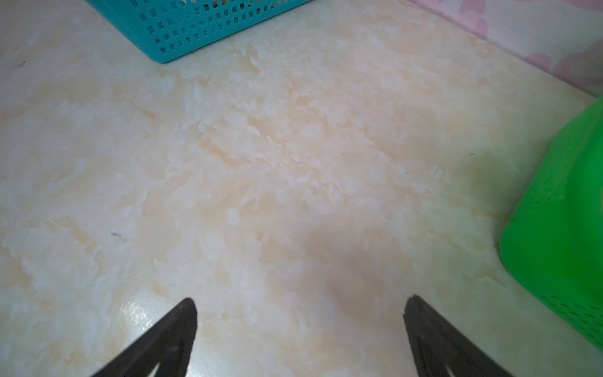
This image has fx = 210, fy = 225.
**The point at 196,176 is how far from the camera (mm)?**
The camera is 221 mm from the point at 196,176.

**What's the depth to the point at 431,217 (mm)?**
211 mm.

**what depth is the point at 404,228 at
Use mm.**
The camera is 207 mm from the point at 404,228.

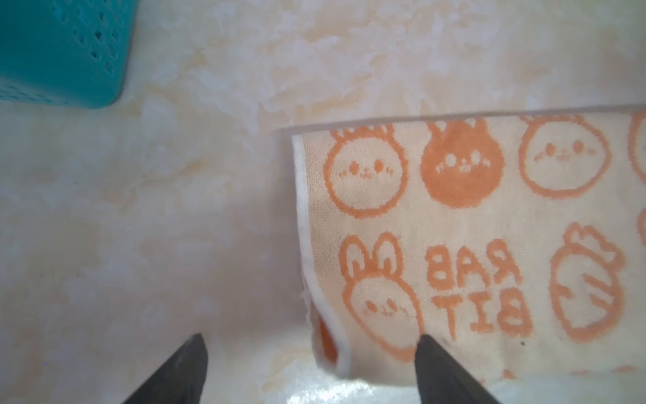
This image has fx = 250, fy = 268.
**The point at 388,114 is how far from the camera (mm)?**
The camera is 176 mm from the point at 388,114.

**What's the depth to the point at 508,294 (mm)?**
152 mm.

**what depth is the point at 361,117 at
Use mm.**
The camera is 175 mm from the point at 361,117.

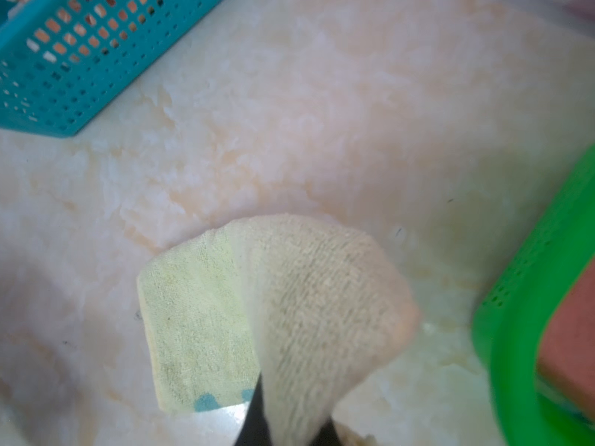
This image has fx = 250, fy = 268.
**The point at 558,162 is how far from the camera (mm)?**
The camera is 209 mm from the point at 558,162.

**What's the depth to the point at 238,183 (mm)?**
235 mm.

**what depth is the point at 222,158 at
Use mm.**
The camera is 240 mm from the point at 222,158.

